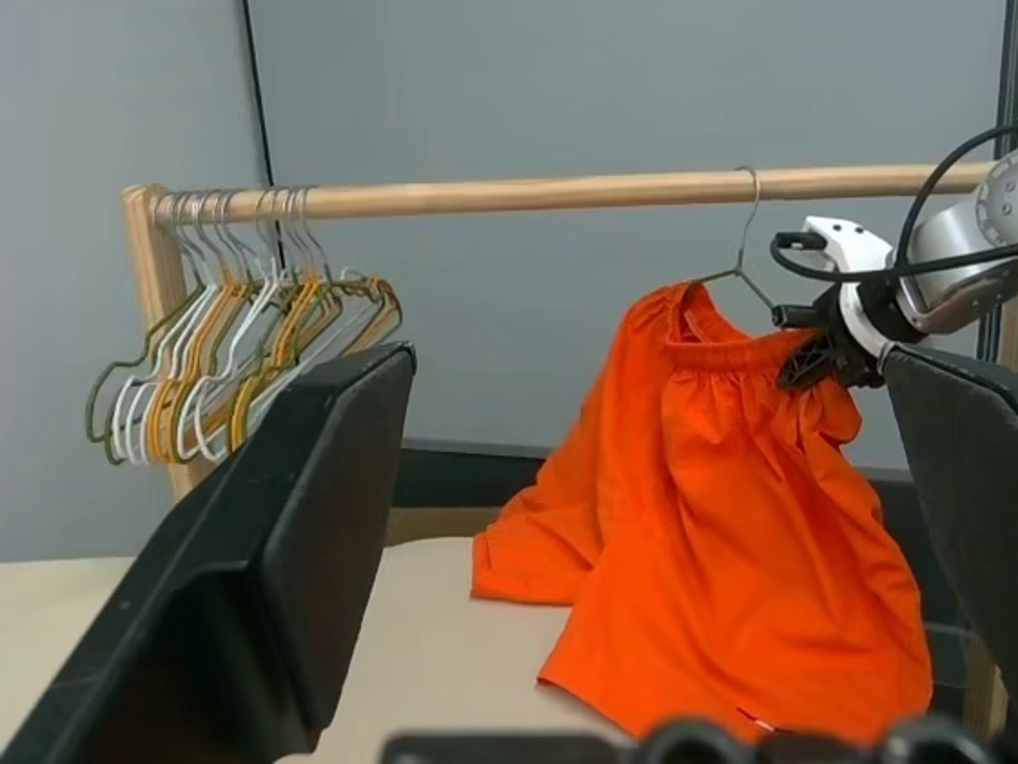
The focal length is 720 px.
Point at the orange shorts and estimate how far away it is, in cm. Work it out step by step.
Pixel: (726, 512)
Endpoints: (568, 435), (932, 677)
Size in pixels = √((932 − 568)² + (677 − 435)²) = 437 px
Actual size ≈ 36.8 cm
Depth = focal length × actual size / size in pixels = 720 × 36.8 / 437 = 60.6 cm
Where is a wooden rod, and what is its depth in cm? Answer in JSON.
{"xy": [547, 193], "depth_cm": 62.5}
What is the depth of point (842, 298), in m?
0.453
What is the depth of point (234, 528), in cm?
6.4
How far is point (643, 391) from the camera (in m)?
0.667
